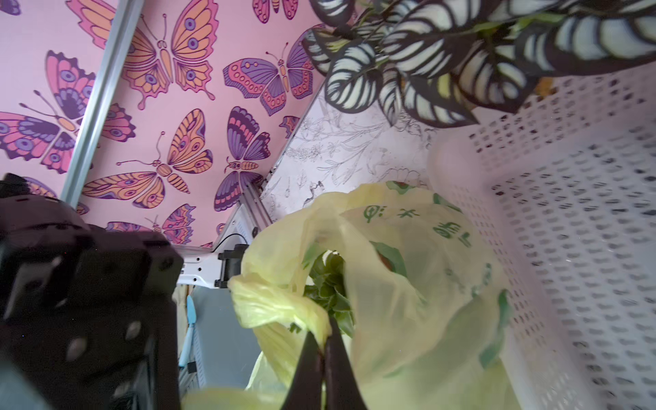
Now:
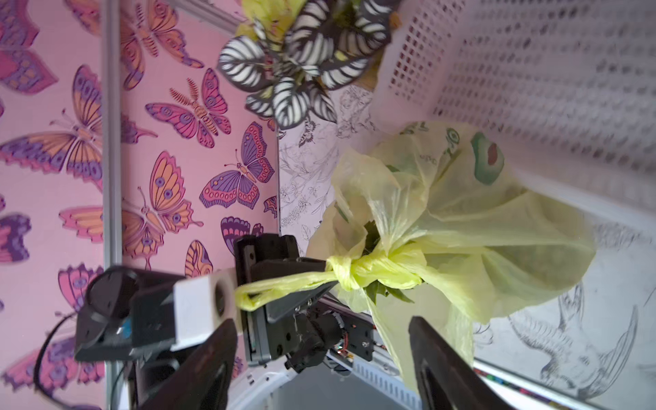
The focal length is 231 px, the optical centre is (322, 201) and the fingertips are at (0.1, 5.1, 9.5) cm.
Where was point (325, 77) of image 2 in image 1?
[409, 93]
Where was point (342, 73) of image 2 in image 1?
[430, 109]
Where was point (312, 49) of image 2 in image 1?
[416, 52]
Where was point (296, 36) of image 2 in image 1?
[406, 26]
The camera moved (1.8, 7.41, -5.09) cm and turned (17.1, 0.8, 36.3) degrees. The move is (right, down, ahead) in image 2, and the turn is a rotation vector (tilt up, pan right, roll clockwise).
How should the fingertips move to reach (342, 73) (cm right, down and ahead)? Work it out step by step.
In image 1: (430, 109)
Lens distortion: small, but non-square pixels can throw off triangulation
Depth ≈ 24.0 cm
Right of the camera ≈ 2.1 cm
Down from the camera ≈ -12.3 cm
Offset = (right, down, depth) − fingertips = (2.1, -12.3, 24.0) − (0.1, 5.1, 9.5) = (2.0, -17.4, 14.5) cm
Would closing now pinch that exact spot? no
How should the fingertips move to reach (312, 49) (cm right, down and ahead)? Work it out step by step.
In image 1: (416, 52)
Lens distortion: small, but non-square pixels can throw off triangulation
Depth ≈ 21.9 cm
Right of the camera ≈ -1.0 cm
Down from the camera ≈ -13.5 cm
Offset = (right, down, depth) − fingertips = (-1.0, -13.5, 21.9) − (0.1, 5.1, 9.5) = (-1.1, -18.6, 12.4) cm
Would closing now pinch that exact spot? no
